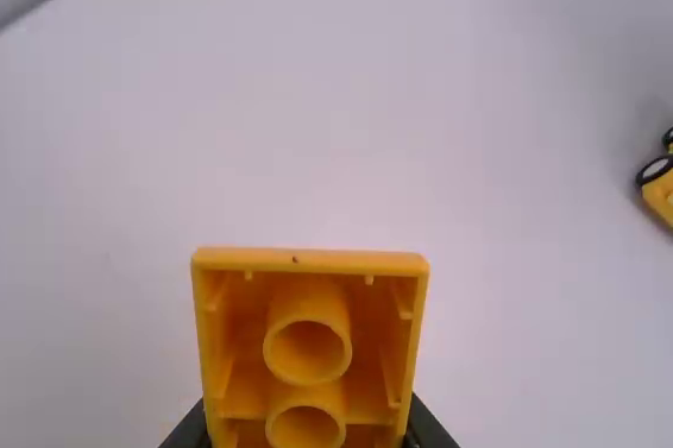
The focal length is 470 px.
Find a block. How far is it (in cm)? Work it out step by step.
Location: (309, 332)
Edge pixels: (203, 388), (410, 388)
Apparent size = 410 - 203 = 207 px
True size: about 3.2 cm
Distance = focal length * true size / apparent size = 470 * 3.2 / 207 = 7.3 cm
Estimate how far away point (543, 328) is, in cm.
28.4
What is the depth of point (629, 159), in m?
0.332
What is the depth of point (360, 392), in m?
0.077
